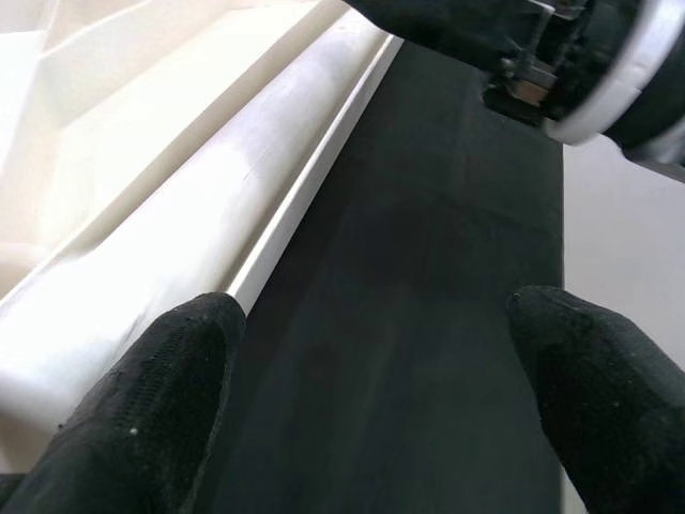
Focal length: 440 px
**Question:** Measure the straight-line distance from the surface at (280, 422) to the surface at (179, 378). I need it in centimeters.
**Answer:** 11.3cm

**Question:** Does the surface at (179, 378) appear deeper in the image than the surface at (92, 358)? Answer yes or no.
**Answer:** no

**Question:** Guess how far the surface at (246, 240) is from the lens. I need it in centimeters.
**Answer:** 14.6cm

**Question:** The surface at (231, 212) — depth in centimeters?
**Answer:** 14.8cm

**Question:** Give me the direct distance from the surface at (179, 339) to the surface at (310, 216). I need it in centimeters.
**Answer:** 16.5cm

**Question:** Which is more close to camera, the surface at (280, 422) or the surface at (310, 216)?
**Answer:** the surface at (280, 422)

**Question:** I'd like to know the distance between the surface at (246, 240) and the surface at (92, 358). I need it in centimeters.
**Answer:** 6.2cm

